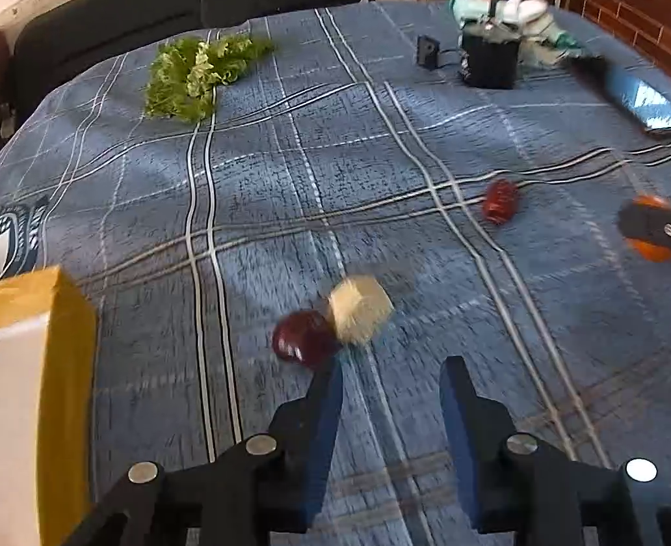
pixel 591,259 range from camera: 201 mm
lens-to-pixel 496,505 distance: 62 mm
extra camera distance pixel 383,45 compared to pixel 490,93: 111 mm
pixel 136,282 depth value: 231 mm
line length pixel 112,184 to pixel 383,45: 326 mm
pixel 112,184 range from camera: 295 mm
